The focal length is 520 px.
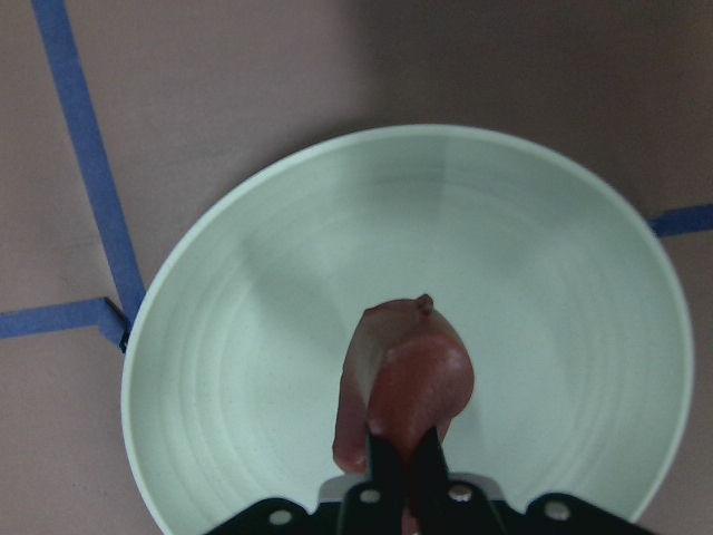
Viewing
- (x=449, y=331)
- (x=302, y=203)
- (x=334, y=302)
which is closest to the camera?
(x=449, y=331)

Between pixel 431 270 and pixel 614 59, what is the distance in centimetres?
9.9

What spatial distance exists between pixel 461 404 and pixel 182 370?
0.339 ft

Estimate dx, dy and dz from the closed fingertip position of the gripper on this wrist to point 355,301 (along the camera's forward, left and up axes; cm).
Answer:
(3.8, 1.4, 4.5)

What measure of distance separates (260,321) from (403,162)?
80 millimetres

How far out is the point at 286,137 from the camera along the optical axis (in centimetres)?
18.4

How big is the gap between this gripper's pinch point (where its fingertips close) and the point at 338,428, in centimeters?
2.6

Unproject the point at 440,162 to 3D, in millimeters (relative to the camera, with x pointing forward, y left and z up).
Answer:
(173, -27, 36)

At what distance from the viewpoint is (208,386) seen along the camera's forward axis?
198 millimetres

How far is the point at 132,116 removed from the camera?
179 millimetres

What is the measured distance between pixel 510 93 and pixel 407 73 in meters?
0.038

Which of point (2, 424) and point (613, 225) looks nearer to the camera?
point (613, 225)

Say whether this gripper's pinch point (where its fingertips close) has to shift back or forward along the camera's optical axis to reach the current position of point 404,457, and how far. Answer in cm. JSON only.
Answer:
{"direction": "back", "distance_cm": 2.2}

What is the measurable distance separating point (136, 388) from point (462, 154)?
5.44 inches

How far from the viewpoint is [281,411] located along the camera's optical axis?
20.9cm

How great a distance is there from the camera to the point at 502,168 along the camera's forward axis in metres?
0.173

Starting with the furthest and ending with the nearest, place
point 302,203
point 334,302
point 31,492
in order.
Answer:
point 31,492 → point 334,302 → point 302,203

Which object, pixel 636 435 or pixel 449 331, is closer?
pixel 449 331

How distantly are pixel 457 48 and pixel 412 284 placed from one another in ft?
0.281

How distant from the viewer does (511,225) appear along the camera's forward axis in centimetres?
18.9

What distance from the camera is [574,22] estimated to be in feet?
0.586

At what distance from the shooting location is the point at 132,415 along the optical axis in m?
0.184

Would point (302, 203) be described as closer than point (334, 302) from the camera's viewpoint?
Yes

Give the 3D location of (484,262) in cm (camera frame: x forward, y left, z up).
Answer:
(19.6, -4.7, 0.3)

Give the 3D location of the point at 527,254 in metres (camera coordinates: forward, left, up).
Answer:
(0.194, -0.063, 0.006)

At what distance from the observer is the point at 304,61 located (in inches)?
6.96

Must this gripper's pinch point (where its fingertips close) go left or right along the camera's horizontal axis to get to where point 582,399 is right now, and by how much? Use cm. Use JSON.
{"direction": "right", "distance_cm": 7.7}
